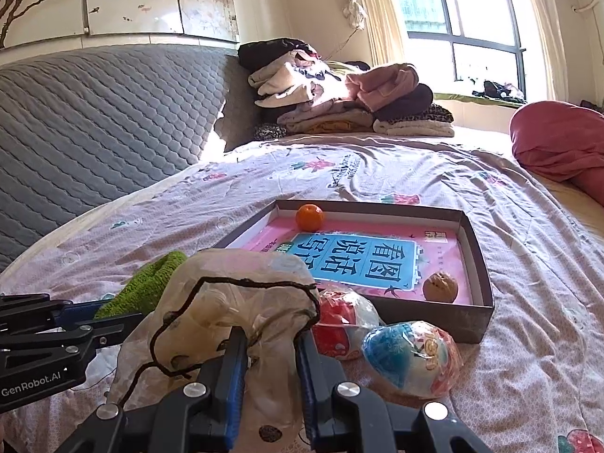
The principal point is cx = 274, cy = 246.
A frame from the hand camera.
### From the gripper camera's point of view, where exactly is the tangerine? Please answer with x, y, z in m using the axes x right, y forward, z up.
(0.053, 0.408, 0.061)

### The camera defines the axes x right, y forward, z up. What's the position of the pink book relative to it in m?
(0.116, 0.332, 0.006)

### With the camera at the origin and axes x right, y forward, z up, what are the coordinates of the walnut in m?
(0.144, 0.217, -0.023)

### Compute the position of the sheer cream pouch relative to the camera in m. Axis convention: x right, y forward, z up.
(-0.016, 0.106, -0.016)

